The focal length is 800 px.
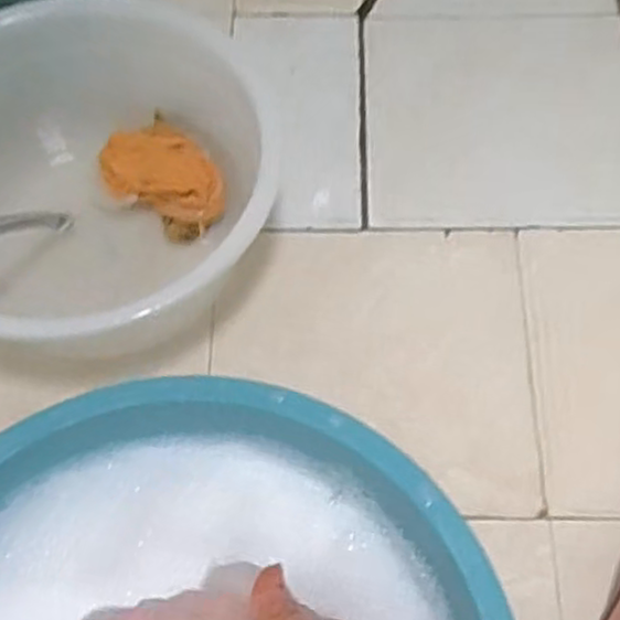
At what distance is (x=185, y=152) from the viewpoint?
78.2cm

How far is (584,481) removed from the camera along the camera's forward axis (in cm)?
68.1

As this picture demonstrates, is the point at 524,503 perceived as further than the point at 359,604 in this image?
Yes

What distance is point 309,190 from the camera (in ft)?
2.704

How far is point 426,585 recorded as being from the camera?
1.647ft

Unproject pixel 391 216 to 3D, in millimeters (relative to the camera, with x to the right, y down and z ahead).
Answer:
(82, -90, 816)

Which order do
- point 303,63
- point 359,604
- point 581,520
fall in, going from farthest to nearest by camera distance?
point 303,63 > point 581,520 > point 359,604

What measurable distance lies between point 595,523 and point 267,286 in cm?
36.5

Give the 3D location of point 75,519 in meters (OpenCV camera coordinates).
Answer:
(-0.151, 0.137, 0.509)

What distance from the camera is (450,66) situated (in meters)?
0.918

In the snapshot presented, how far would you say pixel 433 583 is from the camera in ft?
1.647

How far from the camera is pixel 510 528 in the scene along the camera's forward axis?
0.662 m

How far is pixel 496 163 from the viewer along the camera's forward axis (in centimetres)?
84.9

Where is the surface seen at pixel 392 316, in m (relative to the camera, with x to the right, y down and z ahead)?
(0.077, 0.008, 0.751)

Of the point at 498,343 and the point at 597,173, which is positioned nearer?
the point at 498,343

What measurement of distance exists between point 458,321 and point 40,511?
1.357ft

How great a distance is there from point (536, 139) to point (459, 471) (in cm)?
37.8

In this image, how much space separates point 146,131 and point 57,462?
40.9cm

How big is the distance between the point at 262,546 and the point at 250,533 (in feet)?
0.037

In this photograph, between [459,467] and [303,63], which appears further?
[303,63]

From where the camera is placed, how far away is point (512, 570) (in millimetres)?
643

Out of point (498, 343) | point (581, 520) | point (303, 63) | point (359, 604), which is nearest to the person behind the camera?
point (359, 604)

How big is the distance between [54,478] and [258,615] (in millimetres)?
201
